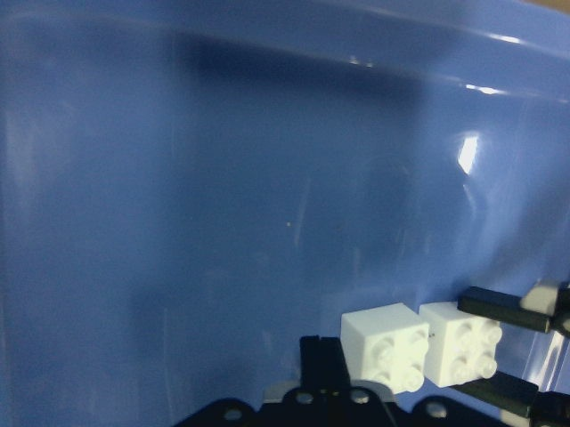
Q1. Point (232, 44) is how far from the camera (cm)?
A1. 13.3 cm

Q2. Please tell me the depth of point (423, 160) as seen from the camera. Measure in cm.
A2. 17.4 cm

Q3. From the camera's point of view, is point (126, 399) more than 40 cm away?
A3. No

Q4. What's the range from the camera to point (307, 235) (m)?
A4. 0.163 m

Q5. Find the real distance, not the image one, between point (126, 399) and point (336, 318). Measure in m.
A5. 0.089 m

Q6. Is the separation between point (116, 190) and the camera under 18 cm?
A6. Yes

